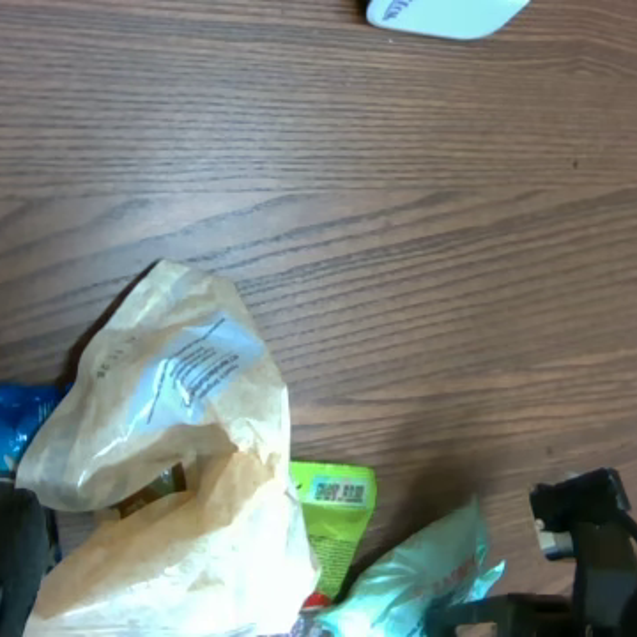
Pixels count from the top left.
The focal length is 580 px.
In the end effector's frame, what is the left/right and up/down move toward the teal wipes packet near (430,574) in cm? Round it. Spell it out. right by five centimetres, down by twenty-two centimetres
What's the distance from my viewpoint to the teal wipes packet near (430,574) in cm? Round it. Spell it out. thirty-five centimetres
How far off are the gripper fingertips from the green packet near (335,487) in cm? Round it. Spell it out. twenty-five centimetres
